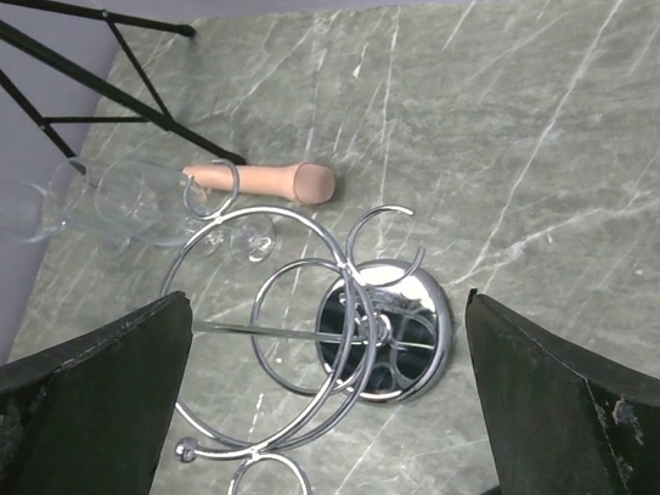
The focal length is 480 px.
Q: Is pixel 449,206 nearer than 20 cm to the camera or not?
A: Nope.
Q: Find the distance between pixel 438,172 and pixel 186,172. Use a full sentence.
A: As the crow flies, pixel 438,172 to pixel 186,172 is 34.2 cm.
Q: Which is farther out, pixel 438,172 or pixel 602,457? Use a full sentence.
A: Between pixel 602,457 and pixel 438,172, the one that lies farther from the camera is pixel 438,172.
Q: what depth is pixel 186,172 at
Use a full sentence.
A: In this image, the depth of pixel 186,172 is roughly 64.9 cm.
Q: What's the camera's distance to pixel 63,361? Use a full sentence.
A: The camera sees pixel 63,361 at a depth of 9.1 cm.
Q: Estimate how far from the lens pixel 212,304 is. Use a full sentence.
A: Relative to the camera, pixel 212,304 sits at a depth of 61.0 cm.
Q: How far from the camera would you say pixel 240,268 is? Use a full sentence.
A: The estimated depth of pixel 240,268 from the camera is 60.3 cm.
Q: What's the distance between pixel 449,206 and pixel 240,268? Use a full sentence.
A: The distance separating pixel 449,206 and pixel 240,268 is roughly 27.0 cm.
